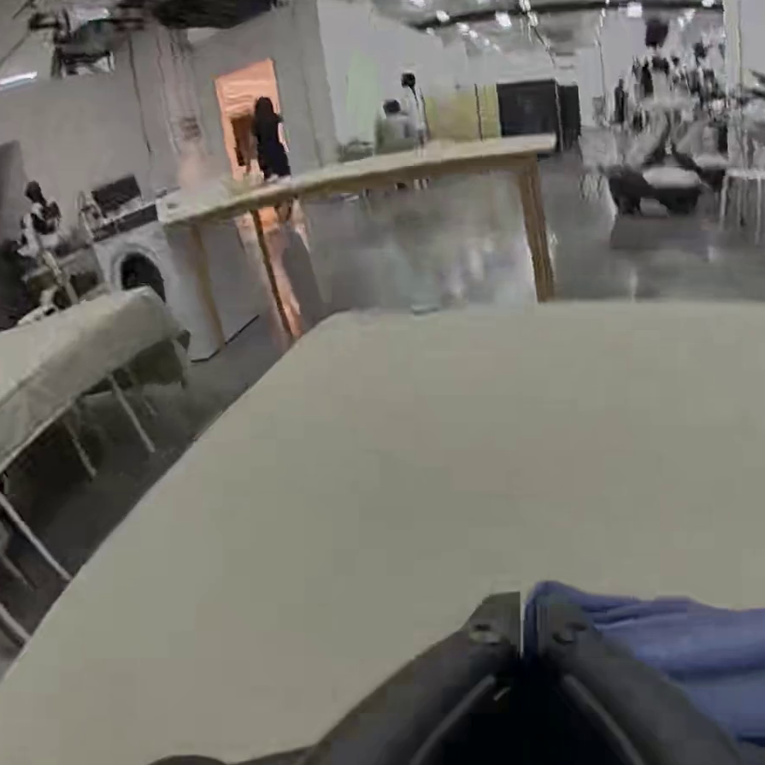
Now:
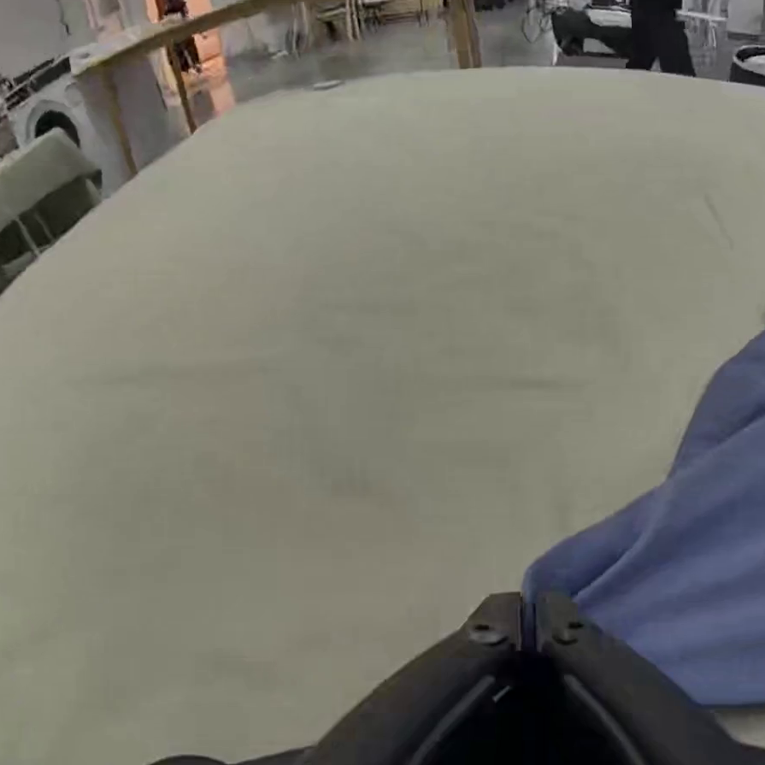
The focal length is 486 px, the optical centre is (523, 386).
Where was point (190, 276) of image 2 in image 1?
[345, 587]
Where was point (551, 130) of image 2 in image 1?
[639, 428]
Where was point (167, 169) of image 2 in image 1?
[276, 399]
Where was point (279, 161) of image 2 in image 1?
[395, 436]
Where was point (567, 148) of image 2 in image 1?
[654, 459]
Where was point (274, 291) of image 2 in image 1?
[433, 631]
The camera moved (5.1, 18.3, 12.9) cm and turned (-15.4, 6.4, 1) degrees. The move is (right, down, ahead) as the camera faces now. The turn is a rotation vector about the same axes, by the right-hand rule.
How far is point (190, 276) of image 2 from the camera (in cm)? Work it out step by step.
Match in image 1: (345, 587)
Lens distortion: too large to triangulate
Depth ≈ 35.1 cm
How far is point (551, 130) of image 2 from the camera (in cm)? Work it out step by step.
Match in image 1: (639, 428)
Lens distortion: too large to triangulate
Depth ≈ 52.9 cm
